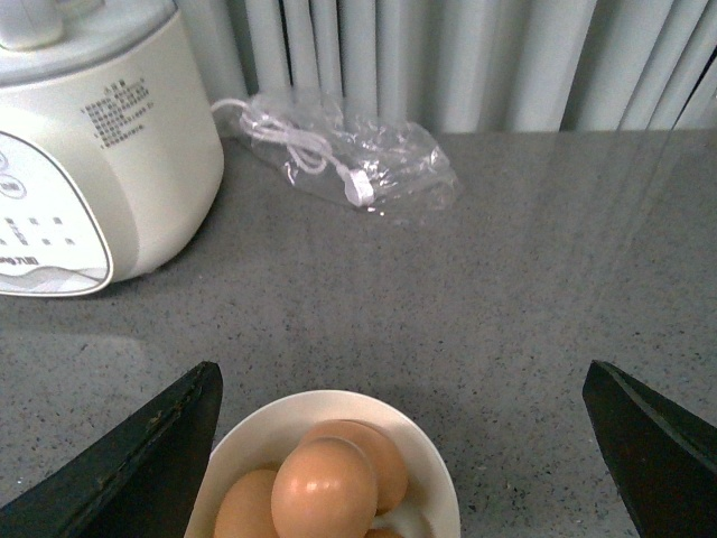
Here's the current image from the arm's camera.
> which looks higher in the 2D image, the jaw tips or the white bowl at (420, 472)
the jaw tips
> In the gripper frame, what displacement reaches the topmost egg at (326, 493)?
0.020 m left, 0.083 m down and 0.026 m forward
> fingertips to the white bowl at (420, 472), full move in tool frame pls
0.021 m right, 0.117 m down and 0.060 m forward
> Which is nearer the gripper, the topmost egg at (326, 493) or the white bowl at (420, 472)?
topmost egg
